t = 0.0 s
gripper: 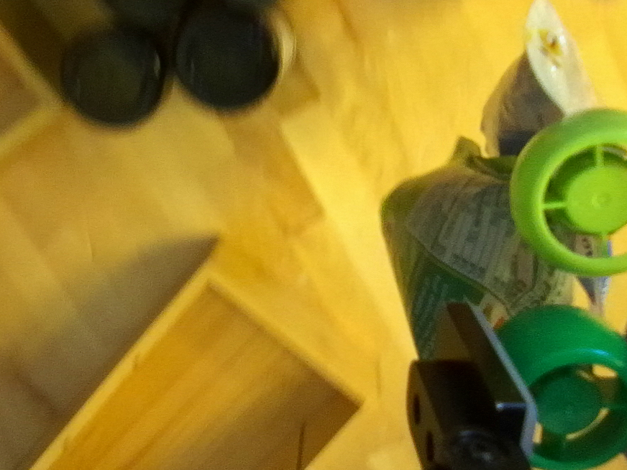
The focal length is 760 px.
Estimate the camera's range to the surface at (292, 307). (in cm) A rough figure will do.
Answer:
About 45 cm.
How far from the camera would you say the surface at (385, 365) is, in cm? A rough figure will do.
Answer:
About 48 cm.
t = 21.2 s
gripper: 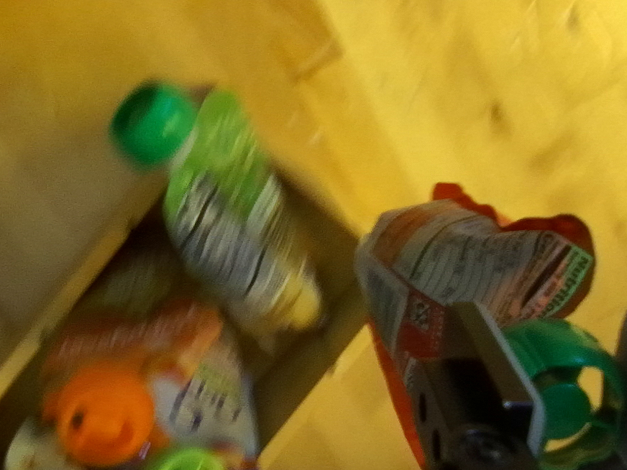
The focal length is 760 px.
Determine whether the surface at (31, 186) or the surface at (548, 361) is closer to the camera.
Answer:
The surface at (548, 361).
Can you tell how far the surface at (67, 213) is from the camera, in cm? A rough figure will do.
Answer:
About 39 cm.
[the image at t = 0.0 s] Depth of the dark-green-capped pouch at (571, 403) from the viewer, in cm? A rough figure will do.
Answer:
About 16 cm.
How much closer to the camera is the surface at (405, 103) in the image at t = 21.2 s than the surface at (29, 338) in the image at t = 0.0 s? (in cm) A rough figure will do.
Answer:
9 cm.
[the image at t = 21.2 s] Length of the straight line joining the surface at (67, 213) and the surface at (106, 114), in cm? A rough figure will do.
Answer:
About 6 cm.
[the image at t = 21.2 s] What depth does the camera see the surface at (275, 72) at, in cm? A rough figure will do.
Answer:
About 38 cm.
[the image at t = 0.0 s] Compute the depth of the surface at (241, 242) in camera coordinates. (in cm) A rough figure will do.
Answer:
About 46 cm.
